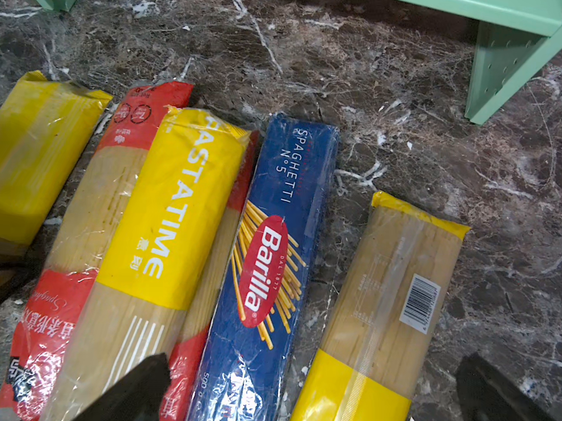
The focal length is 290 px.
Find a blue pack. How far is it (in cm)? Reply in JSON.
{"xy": [259, 272], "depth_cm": 22.9}
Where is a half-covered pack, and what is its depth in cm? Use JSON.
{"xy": [220, 259], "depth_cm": 24.6}
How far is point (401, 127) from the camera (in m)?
0.313
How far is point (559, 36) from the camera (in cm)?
19.7
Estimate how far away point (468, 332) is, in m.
0.259
